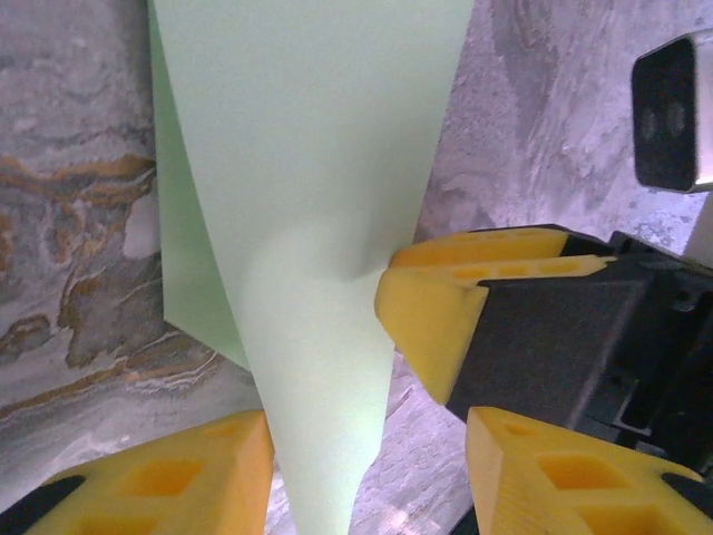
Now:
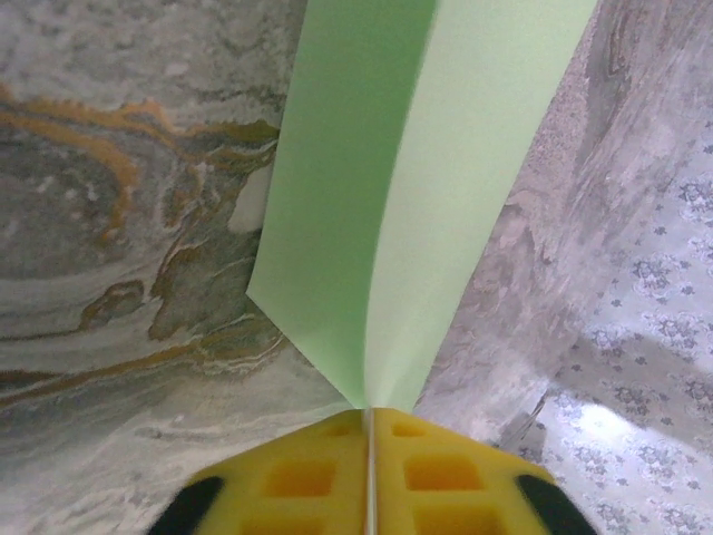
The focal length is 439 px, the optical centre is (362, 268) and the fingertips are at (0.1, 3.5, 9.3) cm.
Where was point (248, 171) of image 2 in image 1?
[130, 201]
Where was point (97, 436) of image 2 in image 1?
[38, 464]
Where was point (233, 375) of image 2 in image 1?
[173, 391]
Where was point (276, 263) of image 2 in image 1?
[183, 283]
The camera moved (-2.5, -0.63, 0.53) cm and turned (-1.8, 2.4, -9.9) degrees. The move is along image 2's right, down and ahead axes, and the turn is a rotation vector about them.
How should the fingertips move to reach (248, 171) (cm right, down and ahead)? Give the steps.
Same point in image 1: (130, 201)
Lens distortion: small
Without the rotation = (130, 201) rotated by (1.8, -2.4, 9.9) degrees = (121, 143)
Parallax in x = 121 - 248 = -127 px
Pixels from centre = 121 - 362 = -241 px
Depth = (focal length · move right - pixels from centre · move ahead) / parallax = (439 · (-2.5) - (-241) · 0.53) / (-127) = (-1097.5 - (-127.73)) / (-127) = -969.77 / (-127) = 7.6 cm
Right of the camera = (x - centre x) · depth / focal length = (248 - 362) · 7.6 / 439 = -2.0 cm
Down from the camera = (y - centre y) · depth / focal length = (171 - 268) · 7.6 / 439 = -1.7 cm
From the fingertips = (right, down, depth) - fingertips = (-2.0, -1.7, 7.6) - (0.1, 3.5, 9.3) = (-2.1, -5.2, -1.7) cm
Between the fingers? no
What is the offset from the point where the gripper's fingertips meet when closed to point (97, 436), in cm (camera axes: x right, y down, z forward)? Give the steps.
Same point in image 1: (38, 464)
Lens distortion: small
Without the rotation = (38, 464) rotated by (1.8, -2.4, 9.9) degrees = (-16, 393)
Parallax in x = -16 - 97 = -113 px
Pixels from centre = -16 - 362 = -378 px
Depth = (focal length · move right - pixels from centre · move ahead) / parallax = (439 · (-2.5) - (-378) · 0.53) / (-113) = (-1097.5 - (-200.34)) / (-113) = -897.16 / (-113) = 7.9 cm
Right of the camera = (x - centre x) · depth / focal length = (97 - 362) · 7.9 / 439 = -4.8 cm
Down from the camera = (y - centre y) · depth / focal length = (436 - 268) · 7.9 / 439 = 3.0 cm
From the fingertips = (right, down, depth) - fingertips = (-4.8, 3.0, 7.9) - (0.1, 3.5, 9.3) = (-4.9, -0.5, -1.4) cm
Between the fingers? maybe
